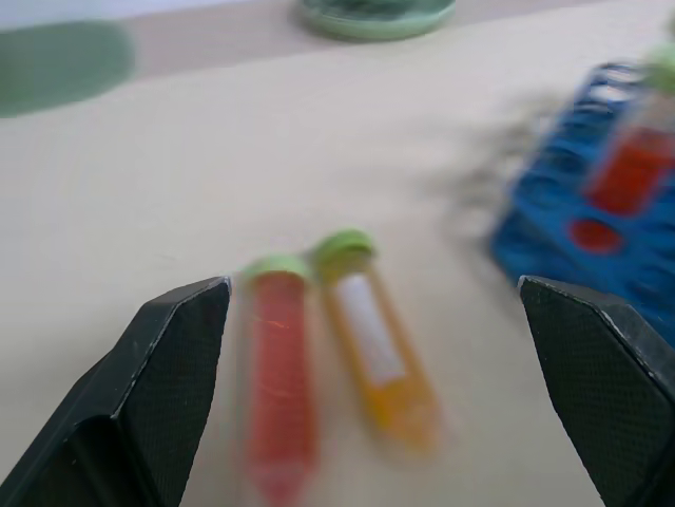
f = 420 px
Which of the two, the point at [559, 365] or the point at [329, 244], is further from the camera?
The point at [329, 244] is further.
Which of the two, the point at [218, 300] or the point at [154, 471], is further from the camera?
The point at [218, 300] is further.
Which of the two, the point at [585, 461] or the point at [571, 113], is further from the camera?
The point at [571, 113] is further.
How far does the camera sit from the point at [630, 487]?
64 mm, roughly.
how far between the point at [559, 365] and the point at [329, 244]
Looks like 154 mm.
